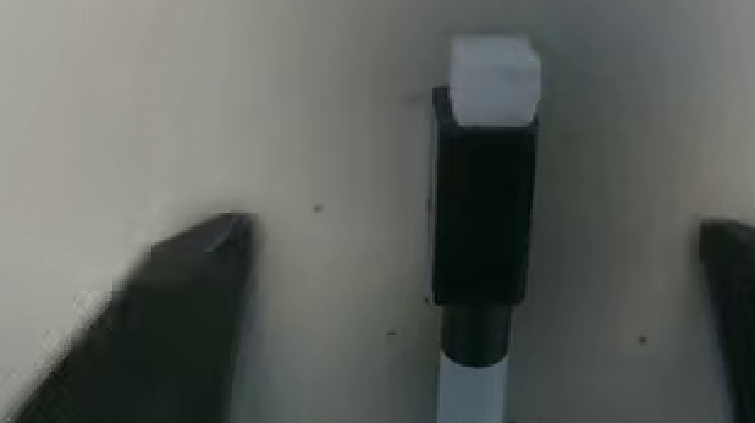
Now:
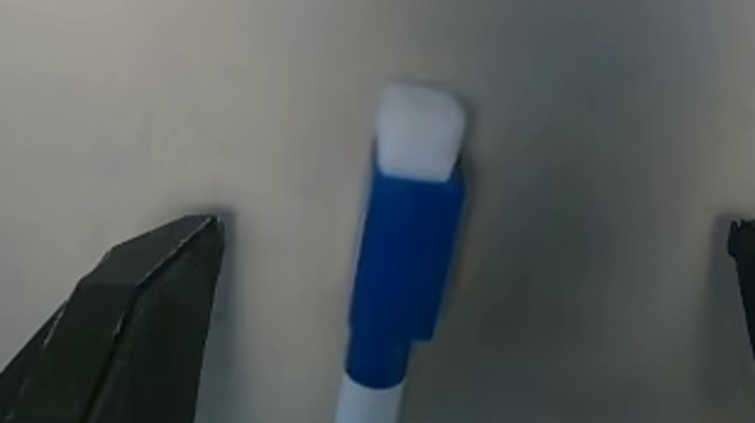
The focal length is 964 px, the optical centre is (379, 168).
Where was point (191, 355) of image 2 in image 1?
on the gripper
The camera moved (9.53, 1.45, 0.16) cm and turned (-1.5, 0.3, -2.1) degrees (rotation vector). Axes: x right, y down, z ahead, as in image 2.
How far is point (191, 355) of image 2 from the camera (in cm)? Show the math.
Match in image 1: it moves with the camera, so can't triangulate
Depth ≈ 11.4 cm
